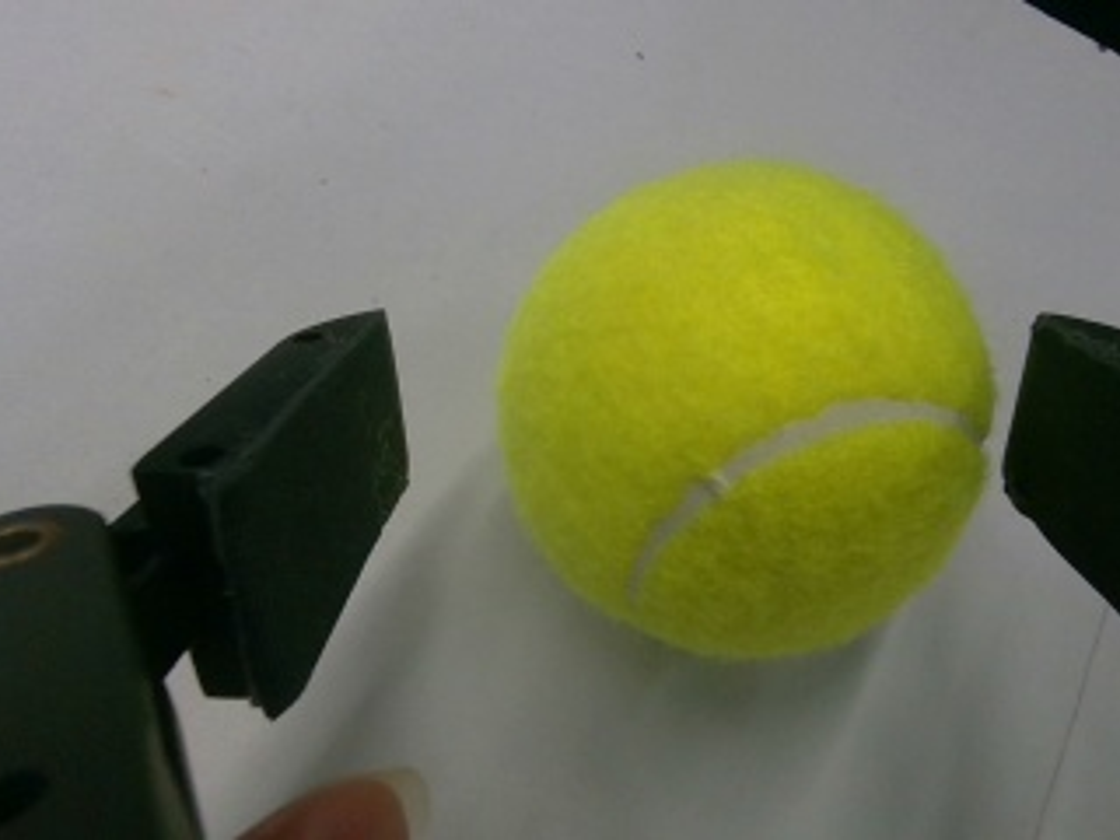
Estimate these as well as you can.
the tennis ball at (747, 407) width across: 5.9 cm
camera depth of the tennis ball at (747, 407): 7.7 cm
